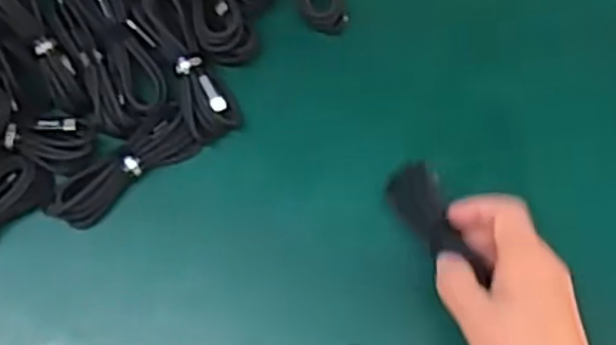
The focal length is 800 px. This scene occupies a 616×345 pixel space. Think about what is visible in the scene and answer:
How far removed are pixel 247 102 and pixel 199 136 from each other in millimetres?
44

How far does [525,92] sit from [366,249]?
0.152 m

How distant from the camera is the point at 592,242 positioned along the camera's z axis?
52.0 cm

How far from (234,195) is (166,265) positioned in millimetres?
64

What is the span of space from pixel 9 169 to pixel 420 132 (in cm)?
27.7

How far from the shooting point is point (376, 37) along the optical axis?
1.853 ft

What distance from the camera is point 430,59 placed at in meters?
0.553

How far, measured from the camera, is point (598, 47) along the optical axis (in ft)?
1.809

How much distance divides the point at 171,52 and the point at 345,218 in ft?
0.538

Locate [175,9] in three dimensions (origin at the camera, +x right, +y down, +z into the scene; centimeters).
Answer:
(-9.1, -11.2, 54.6)

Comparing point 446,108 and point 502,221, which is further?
point 446,108

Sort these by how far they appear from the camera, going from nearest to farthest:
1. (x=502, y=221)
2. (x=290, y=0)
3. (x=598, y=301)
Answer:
(x=502, y=221)
(x=598, y=301)
(x=290, y=0)

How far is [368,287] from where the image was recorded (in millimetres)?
526

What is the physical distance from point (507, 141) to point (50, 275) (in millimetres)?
314

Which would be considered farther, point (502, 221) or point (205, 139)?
point (205, 139)

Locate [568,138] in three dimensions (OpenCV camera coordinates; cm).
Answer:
(17.5, -2.3, 52.9)

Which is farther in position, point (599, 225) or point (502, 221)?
point (599, 225)

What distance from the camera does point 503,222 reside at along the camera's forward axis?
18.23 inches

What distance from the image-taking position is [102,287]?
529 millimetres

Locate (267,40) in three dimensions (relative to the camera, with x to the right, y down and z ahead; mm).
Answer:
(-29, -95, 569)

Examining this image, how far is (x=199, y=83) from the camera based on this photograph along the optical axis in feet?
1.780

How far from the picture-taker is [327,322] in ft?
1.722

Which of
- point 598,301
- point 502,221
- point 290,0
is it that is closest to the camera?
point 502,221
